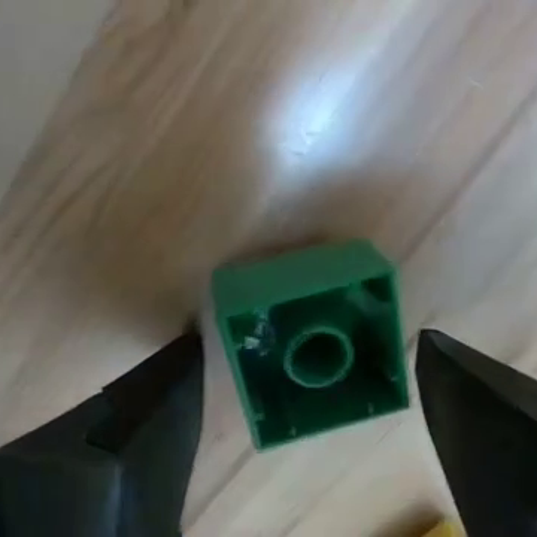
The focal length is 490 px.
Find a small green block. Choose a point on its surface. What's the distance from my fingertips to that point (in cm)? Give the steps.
Where the fingertips would meet: pixel (307, 354), depth: about 10.9 cm
Small green block: pixel (302, 322), depth: about 8.7 cm
Ahead = object depth - fingertip depth = 8.7 - 10.9 = -2.2 cm
Right of the fingertips: about -0.3 cm
Down from the fingertips: about -0.9 cm
Total distance = sqrt(ahead^2 + right^2 + down^2) = sqrt((-2.2)^2 + (-0.3)^2 + (-0.9)^2) = 2.4 cm
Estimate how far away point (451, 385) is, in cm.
8.7
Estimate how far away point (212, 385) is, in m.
0.110
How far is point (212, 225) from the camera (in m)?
0.096
